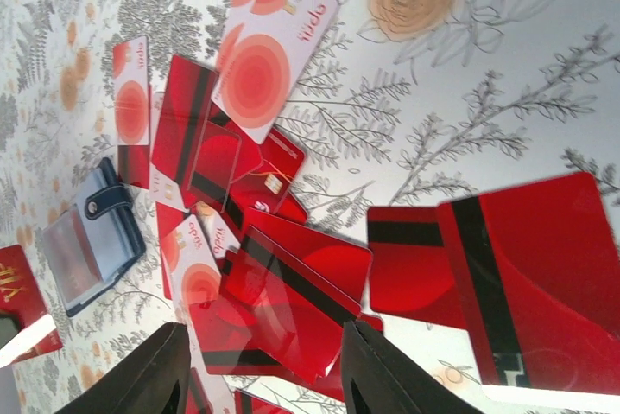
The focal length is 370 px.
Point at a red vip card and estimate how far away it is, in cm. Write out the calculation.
Location: (414, 293)
Endpoints: (413, 208), (418, 320)
Apparent size = sqrt((418 - 413)^2 + (320 - 208)^2) = 112 px
True size: about 5.3 cm
Distance = focal length * true size / apparent size = 370 * 5.3 / 112 = 17.5 cm
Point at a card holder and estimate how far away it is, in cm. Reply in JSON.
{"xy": [94, 241], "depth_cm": 36.8}
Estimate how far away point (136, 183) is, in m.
0.324
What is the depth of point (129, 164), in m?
0.329
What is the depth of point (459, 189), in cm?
15.6
